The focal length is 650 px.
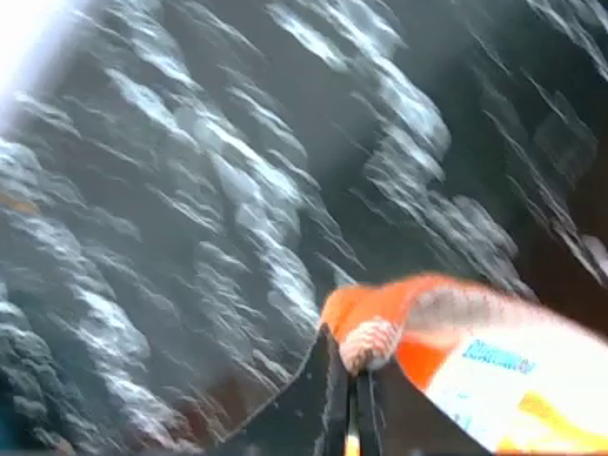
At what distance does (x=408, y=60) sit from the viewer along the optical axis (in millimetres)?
339

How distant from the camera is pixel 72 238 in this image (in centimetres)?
55.4

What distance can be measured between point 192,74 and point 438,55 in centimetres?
17.3

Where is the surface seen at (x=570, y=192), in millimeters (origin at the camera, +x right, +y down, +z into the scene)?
(129, -17, 306)

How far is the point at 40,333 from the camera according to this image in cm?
62.2

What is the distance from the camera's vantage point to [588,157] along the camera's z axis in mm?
297

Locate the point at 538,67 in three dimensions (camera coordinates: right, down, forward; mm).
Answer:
(111, -76, 301)

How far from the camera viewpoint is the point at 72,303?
57.9cm

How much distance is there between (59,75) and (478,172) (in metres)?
0.336

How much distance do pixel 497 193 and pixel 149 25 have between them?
0.257m

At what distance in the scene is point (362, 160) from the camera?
0.371 m

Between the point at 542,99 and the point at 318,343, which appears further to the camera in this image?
the point at 542,99

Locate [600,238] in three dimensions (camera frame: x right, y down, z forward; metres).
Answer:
(0.143, 0.005, 0.303)

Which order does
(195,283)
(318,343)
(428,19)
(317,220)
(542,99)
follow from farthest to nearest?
1. (195,283)
2. (317,220)
3. (428,19)
4. (542,99)
5. (318,343)

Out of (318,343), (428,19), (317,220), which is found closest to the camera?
(318,343)

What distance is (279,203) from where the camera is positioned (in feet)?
1.361

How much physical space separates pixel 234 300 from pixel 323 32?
195 millimetres

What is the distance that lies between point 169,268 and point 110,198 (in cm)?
7.3

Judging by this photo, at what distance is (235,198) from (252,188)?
17 millimetres

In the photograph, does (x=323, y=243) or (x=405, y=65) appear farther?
(x=323, y=243)

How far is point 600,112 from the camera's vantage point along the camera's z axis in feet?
0.949

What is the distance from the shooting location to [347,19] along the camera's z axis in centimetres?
35.4

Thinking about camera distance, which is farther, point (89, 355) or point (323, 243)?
point (89, 355)
